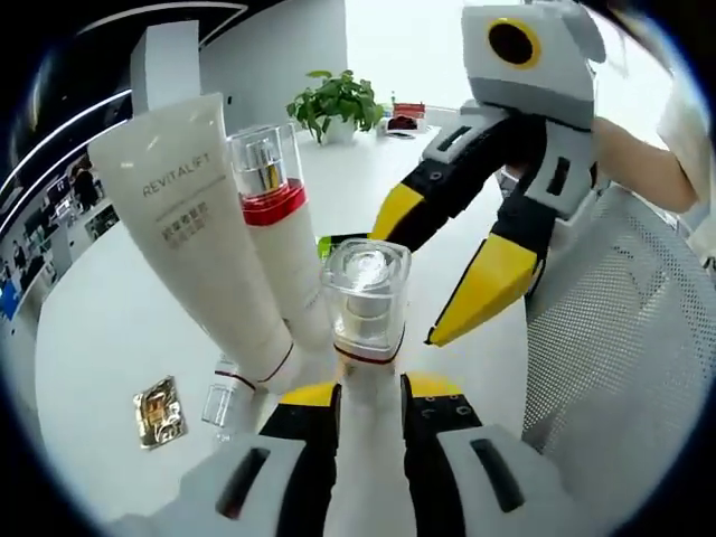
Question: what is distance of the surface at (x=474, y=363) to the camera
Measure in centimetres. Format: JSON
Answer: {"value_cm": 16.7}

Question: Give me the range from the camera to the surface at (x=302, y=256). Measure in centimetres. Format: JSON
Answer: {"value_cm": 13.5}

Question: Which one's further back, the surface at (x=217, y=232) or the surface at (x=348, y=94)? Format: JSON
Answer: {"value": "surface at (x=348, y=94)"}

